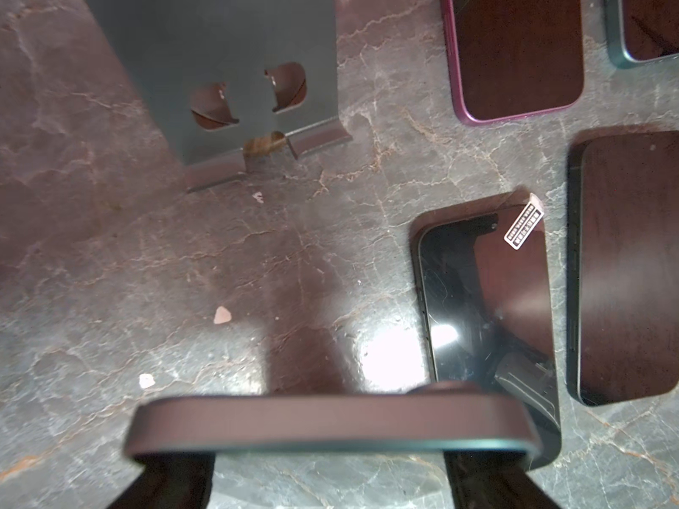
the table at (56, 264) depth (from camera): 13 cm
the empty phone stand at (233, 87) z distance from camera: 10 cm
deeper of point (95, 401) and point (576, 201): point (576, 201)
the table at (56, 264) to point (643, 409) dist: 35 cm
